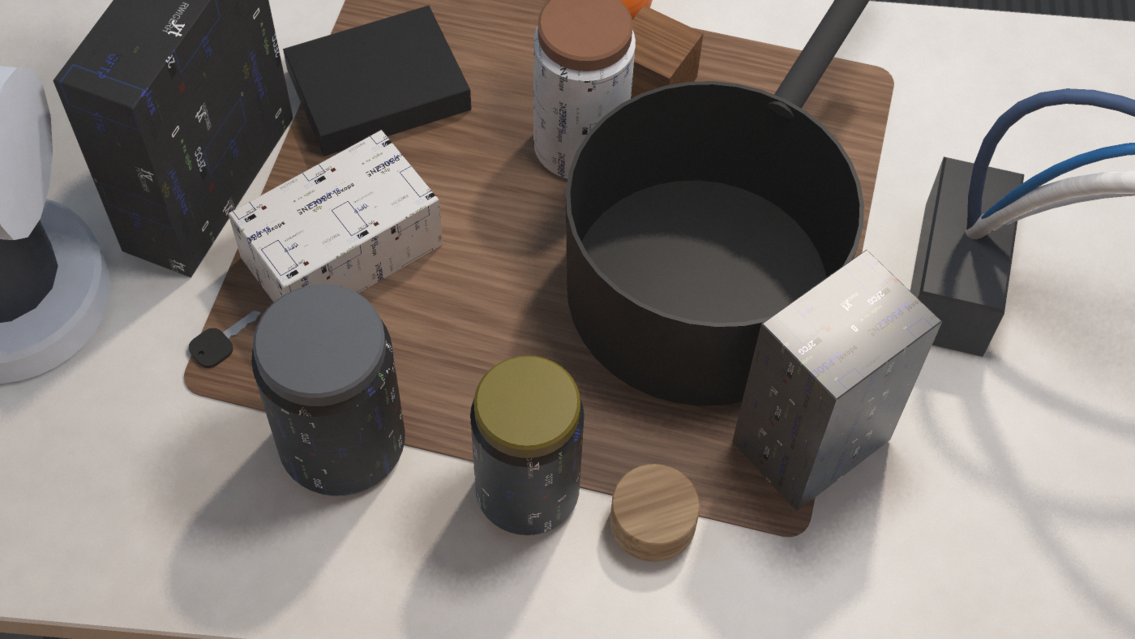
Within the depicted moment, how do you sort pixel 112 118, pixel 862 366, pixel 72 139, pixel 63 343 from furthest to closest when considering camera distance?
pixel 72 139 > pixel 63 343 > pixel 112 118 > pixel 862 366

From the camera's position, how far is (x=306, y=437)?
0.99 metres

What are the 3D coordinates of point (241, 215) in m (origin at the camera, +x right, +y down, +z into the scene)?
(-0.229, -0.073, 1.117)

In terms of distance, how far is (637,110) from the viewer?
3.663 feet

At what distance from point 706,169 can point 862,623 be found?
1.180 ft

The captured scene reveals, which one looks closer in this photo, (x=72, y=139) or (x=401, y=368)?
(x=401, y=368)

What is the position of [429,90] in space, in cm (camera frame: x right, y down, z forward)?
(-10.6, -17.6, 121.8)

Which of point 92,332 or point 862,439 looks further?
point 92,332

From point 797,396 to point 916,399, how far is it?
182 mm

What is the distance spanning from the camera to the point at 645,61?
1204 millimetres

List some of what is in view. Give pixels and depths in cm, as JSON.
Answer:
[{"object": "jar", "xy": [329, 388], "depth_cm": 95.4}, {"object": "cylinder", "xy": [654, 512], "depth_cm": 104.0}]

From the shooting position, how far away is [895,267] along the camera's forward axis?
1.18m

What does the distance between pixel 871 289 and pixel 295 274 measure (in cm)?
39.2

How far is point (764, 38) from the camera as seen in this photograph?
1.29 m

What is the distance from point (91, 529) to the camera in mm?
1060

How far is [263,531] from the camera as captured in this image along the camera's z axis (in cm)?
106.1

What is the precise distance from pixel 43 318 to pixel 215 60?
21.6cm

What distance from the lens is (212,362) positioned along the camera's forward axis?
1.12 meters
